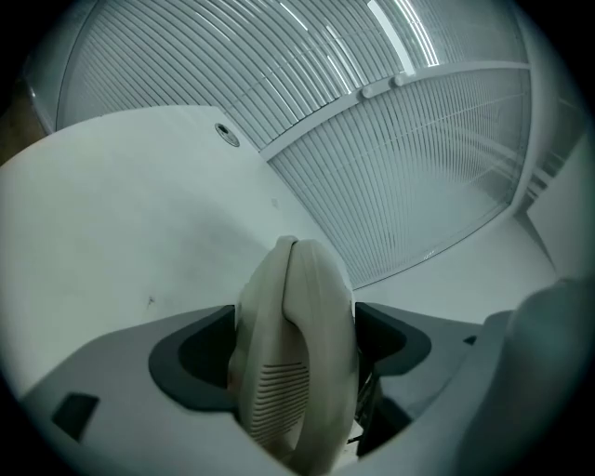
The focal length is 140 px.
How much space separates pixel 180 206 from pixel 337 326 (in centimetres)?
15.4

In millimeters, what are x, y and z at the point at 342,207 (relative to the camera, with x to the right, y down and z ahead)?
(171, -113, 517)

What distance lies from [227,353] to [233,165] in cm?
25.1

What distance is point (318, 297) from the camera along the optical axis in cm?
8.4

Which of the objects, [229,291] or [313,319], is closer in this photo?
[313,319]

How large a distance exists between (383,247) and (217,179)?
802mm

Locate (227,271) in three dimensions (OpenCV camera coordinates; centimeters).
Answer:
(-6.6, 3.2, 12.0)

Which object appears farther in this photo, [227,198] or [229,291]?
[227,198]

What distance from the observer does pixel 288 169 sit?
0.406 metres

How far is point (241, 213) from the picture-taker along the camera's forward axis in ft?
0.588

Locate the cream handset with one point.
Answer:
[297,354]

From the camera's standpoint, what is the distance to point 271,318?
0.083m

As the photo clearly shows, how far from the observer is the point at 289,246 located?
10.9 centimetres

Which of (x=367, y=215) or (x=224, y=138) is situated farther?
(x=367, y=215)

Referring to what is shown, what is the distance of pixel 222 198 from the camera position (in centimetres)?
15.7

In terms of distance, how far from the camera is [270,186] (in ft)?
1.026

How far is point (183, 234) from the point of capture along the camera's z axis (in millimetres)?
96

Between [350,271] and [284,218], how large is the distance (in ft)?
2.310
